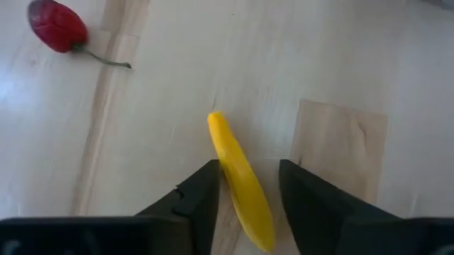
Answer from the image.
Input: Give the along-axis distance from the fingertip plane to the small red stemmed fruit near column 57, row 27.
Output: 19 mm
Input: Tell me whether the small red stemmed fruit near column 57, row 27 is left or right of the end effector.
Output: left
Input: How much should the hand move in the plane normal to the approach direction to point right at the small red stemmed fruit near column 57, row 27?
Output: 90 mm left and 64 mm up
